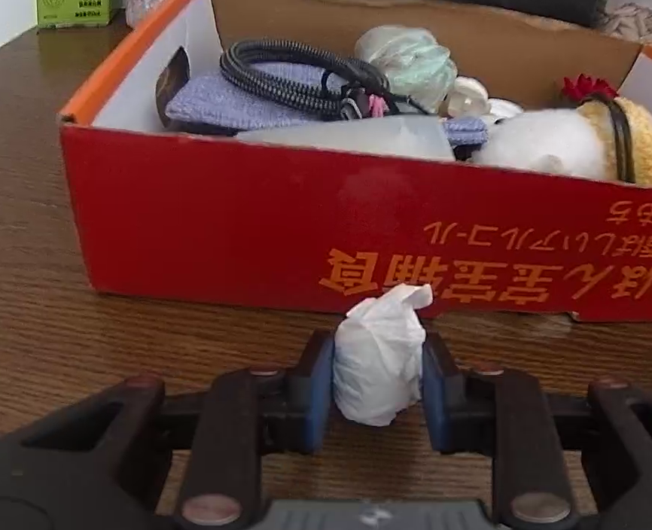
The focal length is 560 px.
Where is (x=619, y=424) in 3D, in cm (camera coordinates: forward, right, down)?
(7.9, 4.6, 2.7)

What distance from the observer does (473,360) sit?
0.196 meters

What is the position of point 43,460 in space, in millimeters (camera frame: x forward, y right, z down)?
(69, -40, 28)

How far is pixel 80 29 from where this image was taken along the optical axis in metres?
0.428

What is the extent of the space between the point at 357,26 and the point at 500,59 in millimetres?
101

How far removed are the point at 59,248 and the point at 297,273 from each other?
0.354 ft

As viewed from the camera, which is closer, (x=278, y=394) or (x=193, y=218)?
(x=278, y=394)

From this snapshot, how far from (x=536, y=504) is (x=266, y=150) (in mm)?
118

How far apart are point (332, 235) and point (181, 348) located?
66mm

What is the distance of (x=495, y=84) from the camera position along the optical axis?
36.5 centimetres

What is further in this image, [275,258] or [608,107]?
[608,107]

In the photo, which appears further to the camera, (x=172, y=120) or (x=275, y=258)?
(x=172, y=120)

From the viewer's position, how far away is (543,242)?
0.180 meters

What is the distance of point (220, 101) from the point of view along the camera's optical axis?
24.1 centimetres

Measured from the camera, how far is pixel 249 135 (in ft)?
0.692

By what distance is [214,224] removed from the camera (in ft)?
0.565

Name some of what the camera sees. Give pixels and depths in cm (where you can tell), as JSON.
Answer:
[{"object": "red cardboard box", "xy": [248, 231], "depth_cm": 17.5}, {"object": "coiled black cable", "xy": [286, 73]}, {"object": "tissue wad", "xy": [380, 367], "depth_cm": 14.3}]

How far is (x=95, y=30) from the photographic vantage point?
0.430m
